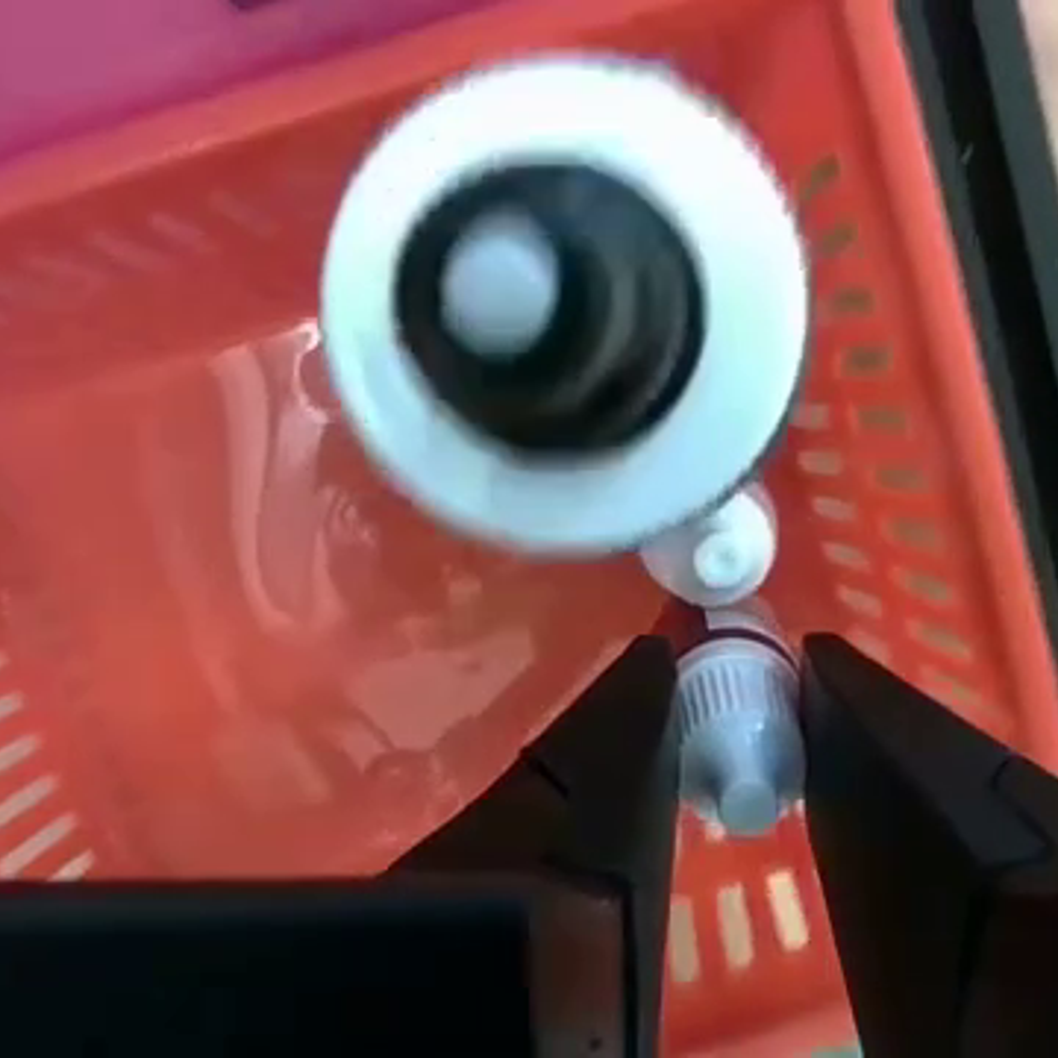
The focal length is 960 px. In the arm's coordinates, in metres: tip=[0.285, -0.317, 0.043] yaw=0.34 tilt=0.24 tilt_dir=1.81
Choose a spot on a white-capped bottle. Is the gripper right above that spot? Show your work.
White-capped bottle: at (739, 724)
Where the gripper would land: (753, 687)
Error right in the picture ≈ -0.002 m
Error up in the picture ≈ 0.000 m
Picture right, in the arm's axes = (cos(yaw), sin(yaw)) = (cos(0.34), sin(0.34)) = (0.943, 0.333)
Picture up, in the arm's axes = (-sin(yaw), cos(yaw)) = (-0.333, 0.943)
Move = error right × picture right + error up × picture up = -0.002 × (0.943, 0.333) + 0.000 × (-0.333, 0.943) = (-0.002, -0.001) m
Goal = tip + move = (0.285, -0.317) + (-0.002, -0.001) = (0.283, -0.318) m
Length of the move = √((-0.002)² + (-0.001)²) = 0.002 m
Lined up (within 0.02 m)? 0.002 < 0.02, so yes
